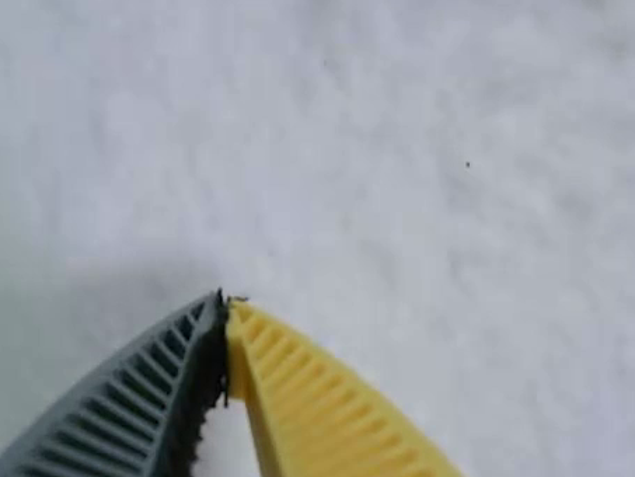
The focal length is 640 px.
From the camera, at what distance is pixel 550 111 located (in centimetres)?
14.0

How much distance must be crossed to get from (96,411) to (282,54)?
0.08 metres

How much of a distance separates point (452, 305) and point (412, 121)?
0.129 feet

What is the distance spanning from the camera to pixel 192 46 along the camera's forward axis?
0.441 ft

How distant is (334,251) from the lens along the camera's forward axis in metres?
0.14

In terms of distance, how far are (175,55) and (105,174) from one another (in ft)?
0.10

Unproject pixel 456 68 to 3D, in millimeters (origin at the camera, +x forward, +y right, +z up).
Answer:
(138, 30, 37)

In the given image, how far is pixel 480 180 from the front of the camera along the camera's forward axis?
13.8 centimetres

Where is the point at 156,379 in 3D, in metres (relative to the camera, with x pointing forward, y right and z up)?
(0.103, -0.026, -0.023)

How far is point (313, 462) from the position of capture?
0.09 m

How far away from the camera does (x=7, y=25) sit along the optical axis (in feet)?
0.43

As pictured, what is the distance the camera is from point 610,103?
14.0 centimetres

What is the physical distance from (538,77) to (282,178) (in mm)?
59

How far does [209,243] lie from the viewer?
0.13 m

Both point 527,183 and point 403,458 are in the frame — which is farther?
point 527,183

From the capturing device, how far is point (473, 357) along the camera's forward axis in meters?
0.14

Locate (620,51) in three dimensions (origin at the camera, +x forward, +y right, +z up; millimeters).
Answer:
(141, 64, 40)

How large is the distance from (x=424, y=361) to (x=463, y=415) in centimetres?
1.3

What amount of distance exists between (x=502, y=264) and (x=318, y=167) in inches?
1.70

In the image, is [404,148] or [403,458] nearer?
[403,458]
